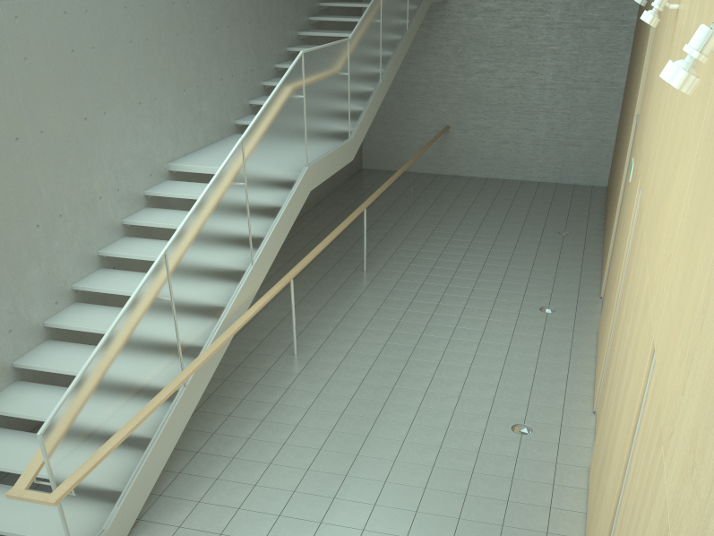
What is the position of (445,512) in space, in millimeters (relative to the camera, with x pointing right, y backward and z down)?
(657, -5407, 1758)

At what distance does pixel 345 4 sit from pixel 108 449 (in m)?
9.75

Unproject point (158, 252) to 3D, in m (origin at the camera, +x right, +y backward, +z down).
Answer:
(-1.85, -7.51, -0.12)

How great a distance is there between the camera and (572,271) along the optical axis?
415 inches

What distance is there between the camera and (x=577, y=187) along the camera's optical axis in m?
14.9

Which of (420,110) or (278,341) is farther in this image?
(420,110)

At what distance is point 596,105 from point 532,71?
1.26m

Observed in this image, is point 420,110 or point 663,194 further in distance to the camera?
point 420,110

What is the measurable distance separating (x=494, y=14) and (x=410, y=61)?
1.63 m

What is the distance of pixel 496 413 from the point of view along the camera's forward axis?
6.84 meters

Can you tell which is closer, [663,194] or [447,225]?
[663,194]

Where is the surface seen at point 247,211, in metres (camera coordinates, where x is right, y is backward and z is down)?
(-0.93, -6.97, -0.45)

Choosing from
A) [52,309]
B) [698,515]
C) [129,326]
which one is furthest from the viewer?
[52,309]

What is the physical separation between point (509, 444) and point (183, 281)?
2.94 m

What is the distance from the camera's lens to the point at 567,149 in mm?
15003

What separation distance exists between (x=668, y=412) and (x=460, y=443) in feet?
13.0

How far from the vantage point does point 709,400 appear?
1896mm

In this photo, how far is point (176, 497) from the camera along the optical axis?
5609mm

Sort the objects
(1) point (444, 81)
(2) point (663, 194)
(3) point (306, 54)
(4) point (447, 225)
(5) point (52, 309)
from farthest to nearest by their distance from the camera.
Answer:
(1) point (444, 81), (4) point (447, 225), (3) point (306, 54), (5) point (52, 309), (2) point (663, 194)

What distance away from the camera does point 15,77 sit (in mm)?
6526

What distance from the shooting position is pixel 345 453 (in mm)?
6205

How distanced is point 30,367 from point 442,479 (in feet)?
11.3

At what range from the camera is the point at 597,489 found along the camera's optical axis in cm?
476
